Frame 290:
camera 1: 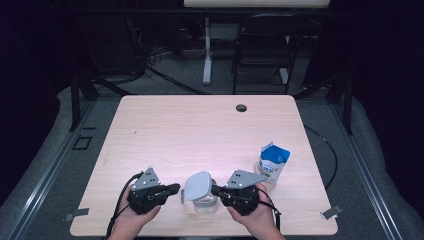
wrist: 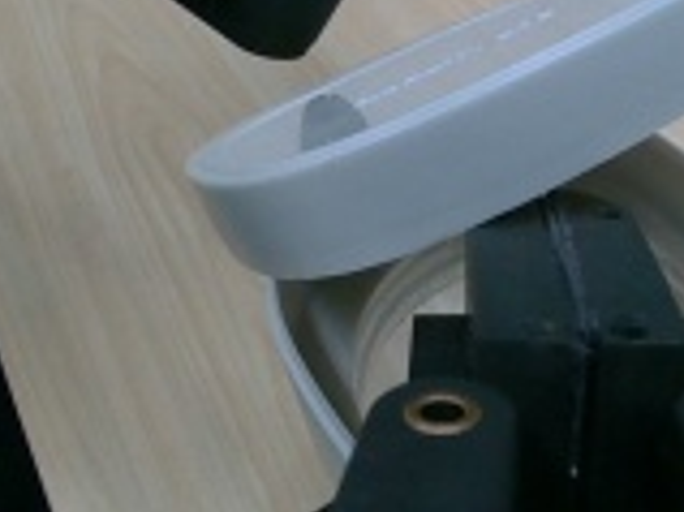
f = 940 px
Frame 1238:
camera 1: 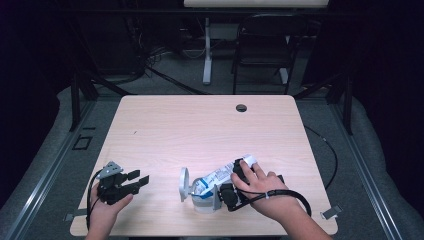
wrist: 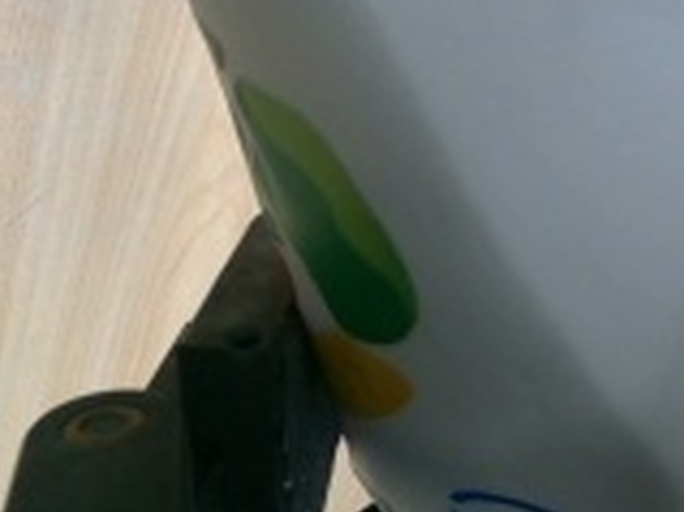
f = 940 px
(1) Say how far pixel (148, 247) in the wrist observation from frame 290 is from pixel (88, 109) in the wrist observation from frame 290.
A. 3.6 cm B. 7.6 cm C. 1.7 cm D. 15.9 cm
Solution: B
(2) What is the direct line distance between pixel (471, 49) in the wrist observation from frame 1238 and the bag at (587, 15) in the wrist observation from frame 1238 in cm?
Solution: 0.7 cm.
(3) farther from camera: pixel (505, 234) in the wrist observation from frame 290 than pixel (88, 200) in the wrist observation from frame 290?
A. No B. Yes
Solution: A
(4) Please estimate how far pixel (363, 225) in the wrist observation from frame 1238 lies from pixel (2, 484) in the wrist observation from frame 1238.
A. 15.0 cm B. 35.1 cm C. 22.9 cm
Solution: C
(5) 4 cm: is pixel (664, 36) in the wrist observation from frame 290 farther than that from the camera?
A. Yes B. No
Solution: A
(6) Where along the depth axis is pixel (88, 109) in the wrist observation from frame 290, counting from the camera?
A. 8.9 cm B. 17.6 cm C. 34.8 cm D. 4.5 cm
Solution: C
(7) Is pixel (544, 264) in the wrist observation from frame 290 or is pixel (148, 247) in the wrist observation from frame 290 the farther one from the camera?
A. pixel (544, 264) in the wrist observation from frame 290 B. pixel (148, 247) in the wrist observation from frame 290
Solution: B
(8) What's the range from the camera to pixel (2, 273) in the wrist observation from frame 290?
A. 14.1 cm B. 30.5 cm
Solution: B
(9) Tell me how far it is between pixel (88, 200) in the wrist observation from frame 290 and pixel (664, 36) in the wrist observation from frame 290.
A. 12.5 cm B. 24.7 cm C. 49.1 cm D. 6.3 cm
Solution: B
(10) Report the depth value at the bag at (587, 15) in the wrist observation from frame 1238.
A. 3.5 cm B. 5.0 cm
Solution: B
